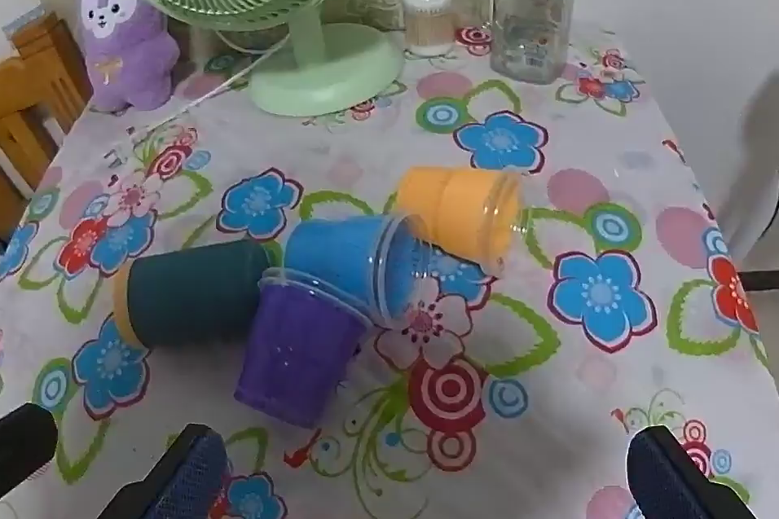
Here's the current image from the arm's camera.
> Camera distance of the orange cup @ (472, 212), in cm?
31.0 cm
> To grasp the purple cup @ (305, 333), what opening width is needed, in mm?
61 mm
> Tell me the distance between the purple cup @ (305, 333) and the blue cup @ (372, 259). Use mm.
58 mm
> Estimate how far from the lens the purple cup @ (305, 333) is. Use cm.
27.3 cm
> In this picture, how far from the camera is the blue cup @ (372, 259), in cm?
29.0 cm
